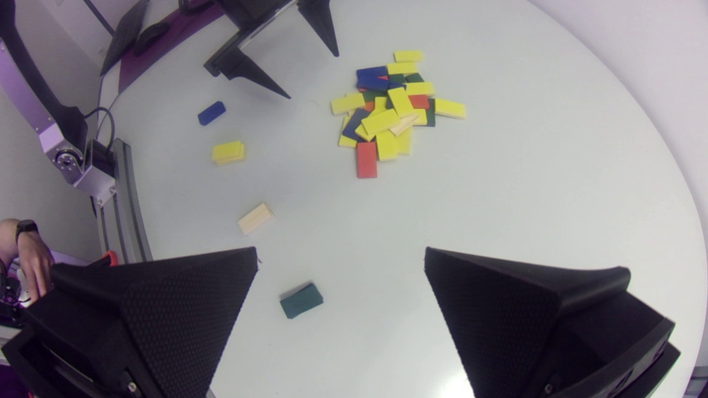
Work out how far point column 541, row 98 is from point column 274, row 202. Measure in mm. 407 millimetres
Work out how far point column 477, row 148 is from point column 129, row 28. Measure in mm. 1017 millimetres
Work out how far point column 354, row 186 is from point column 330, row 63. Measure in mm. 204 millimetres
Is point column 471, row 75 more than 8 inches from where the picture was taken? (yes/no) yes
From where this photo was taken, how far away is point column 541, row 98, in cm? 32.9 centimetres
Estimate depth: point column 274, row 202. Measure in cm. 31.8 centimetres
